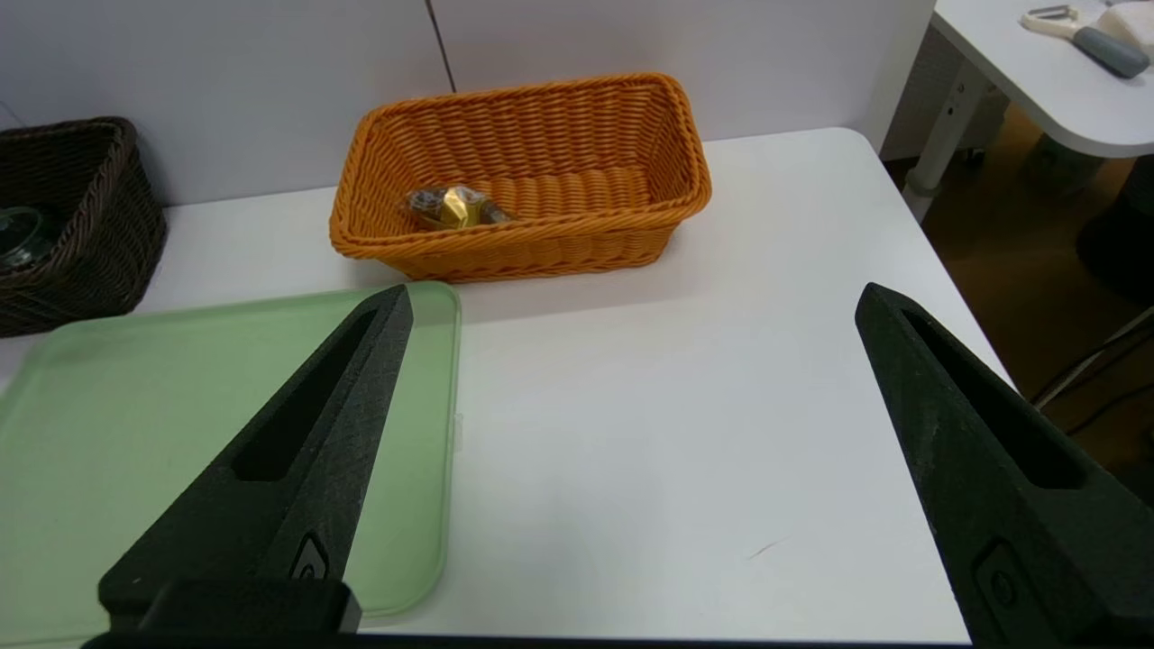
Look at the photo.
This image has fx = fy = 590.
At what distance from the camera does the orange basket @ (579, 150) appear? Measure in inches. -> Maybe 22.3 inches.
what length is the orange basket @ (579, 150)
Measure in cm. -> Roughly 29.4 centimeters at its longest.
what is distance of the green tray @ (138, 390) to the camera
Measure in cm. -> Roughly 47.5 centimeters from the viewpoint.
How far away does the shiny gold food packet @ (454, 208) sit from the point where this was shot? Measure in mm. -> About 514 millimeters.
